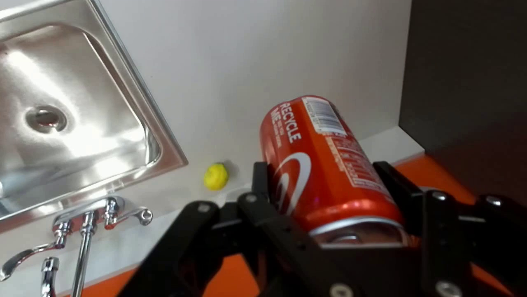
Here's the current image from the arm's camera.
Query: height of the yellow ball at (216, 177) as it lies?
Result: 4.1 centimeters
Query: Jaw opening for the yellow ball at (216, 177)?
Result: 5.4 centimeters
